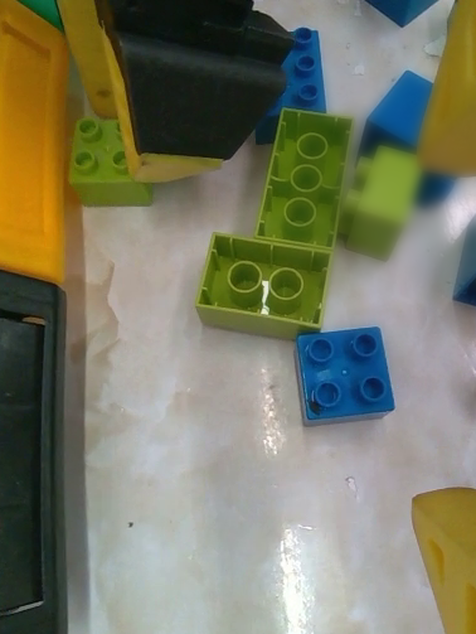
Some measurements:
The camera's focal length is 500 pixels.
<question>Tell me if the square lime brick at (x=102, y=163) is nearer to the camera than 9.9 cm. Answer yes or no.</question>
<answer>no</answer>
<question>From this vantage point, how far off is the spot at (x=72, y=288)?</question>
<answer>21.8 cm from the camera.</answer>
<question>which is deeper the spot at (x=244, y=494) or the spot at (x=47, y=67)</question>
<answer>The spot at (x=47, y=67) is the more distant one.</answer>
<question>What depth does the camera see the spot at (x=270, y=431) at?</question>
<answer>About 19.1 cm.</answer>
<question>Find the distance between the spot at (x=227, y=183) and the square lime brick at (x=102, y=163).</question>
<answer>About 5.5 cm, straight-line.</answer>
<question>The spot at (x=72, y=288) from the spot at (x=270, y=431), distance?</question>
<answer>Looks like 10.5 cm.</answer>
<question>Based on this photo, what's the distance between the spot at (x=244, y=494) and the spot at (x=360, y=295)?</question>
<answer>Looks like 9.3 cm.</answer>
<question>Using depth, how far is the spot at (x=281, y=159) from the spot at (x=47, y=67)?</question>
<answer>Best guess: 10.8 cm.</answer>
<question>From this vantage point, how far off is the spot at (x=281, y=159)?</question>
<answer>21.4 cm from the camera.</answer>
